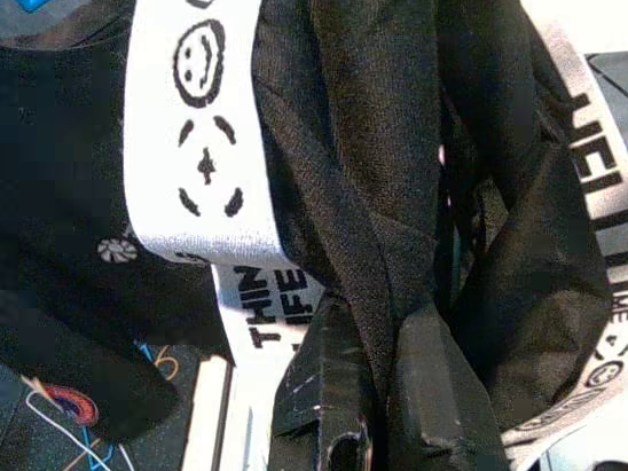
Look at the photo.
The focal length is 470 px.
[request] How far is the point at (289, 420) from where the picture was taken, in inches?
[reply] 2.6 in
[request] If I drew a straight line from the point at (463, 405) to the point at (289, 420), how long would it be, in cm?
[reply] 2.4 cm
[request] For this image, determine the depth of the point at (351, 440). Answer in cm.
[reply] 6.1 cm
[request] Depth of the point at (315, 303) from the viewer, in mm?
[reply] 110 mm
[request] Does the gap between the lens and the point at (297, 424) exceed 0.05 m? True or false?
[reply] True
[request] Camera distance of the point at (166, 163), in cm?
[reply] 9.6 cm
